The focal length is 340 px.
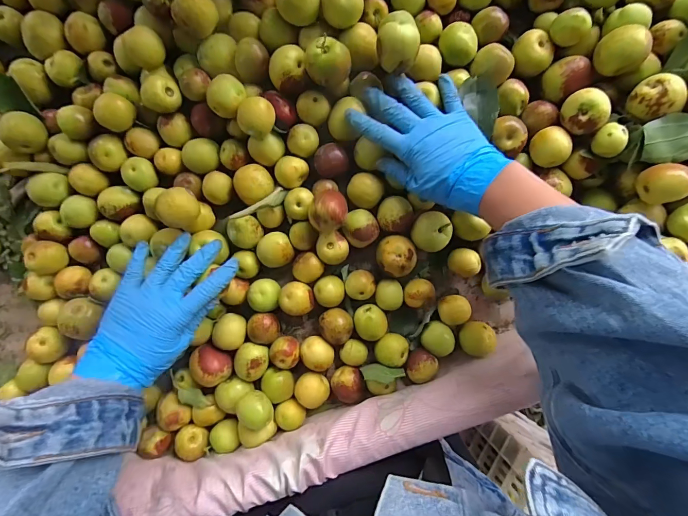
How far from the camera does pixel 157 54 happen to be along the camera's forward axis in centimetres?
34.2

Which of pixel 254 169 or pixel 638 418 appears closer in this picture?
pixel 638 418

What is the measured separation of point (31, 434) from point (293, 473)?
0.666ft

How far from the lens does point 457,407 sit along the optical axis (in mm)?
324

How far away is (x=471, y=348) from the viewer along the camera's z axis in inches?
14.89

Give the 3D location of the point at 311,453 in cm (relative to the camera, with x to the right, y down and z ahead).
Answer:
(-3.0, 18.2, 32.0)

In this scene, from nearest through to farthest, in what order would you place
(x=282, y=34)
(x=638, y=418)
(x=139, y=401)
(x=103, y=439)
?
(x=638, y=418) → (x=103, y=439) → (x=139, y=401) → (x=282, y=34)

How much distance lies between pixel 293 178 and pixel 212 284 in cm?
13.5

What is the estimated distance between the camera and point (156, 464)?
369 millimetres

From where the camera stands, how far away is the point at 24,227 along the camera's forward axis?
38.6cm

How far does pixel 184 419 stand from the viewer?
0.384 m

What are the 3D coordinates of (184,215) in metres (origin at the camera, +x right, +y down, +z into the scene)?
(-0.155, -0.042, 0.334)

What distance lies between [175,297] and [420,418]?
0.256 meters

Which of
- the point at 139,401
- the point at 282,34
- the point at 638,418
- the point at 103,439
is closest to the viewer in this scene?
the point at 638,418

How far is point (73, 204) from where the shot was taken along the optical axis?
362 mm

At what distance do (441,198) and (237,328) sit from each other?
256 mm

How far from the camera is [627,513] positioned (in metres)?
0.229

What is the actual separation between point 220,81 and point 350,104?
0.128 m

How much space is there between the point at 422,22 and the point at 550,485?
40.2 cm

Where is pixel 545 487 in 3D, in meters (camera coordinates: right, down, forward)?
(0.111, 0.126, 0.189)

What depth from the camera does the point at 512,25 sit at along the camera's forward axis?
0.364 m

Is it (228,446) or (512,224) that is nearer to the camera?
(512,224)

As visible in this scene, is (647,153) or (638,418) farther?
(647,153)
